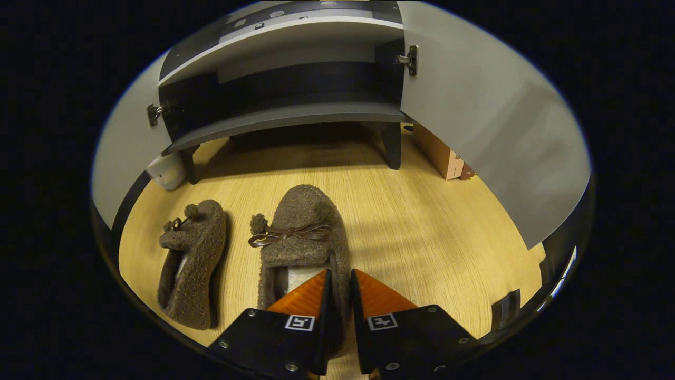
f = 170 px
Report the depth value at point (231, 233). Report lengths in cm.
The camera is 20.3 cm from point (231, 233).
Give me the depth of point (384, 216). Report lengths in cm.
Around 22.5 cm.
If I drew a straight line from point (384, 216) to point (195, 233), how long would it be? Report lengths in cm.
Estimated: 24.4 cm.
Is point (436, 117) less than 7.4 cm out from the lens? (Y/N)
N
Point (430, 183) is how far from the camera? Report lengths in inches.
Approximately 10.7 in.
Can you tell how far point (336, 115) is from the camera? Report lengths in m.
Roughly 0.217 m.
